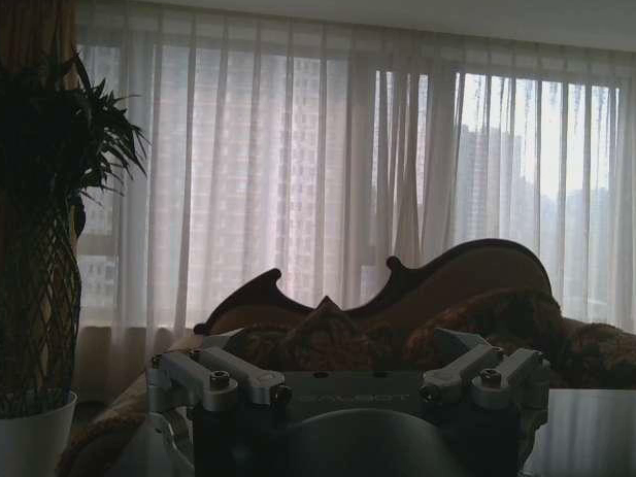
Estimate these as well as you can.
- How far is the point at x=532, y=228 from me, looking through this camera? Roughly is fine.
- 2.59 metres
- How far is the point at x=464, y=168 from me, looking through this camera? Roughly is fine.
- 2.56 metres
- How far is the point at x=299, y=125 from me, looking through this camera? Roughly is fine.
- 2.43 metres
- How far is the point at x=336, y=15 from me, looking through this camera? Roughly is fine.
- 2.23 metres
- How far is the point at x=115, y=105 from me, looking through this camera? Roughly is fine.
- 2.31 metres
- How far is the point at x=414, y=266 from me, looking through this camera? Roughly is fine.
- 2.45 metres
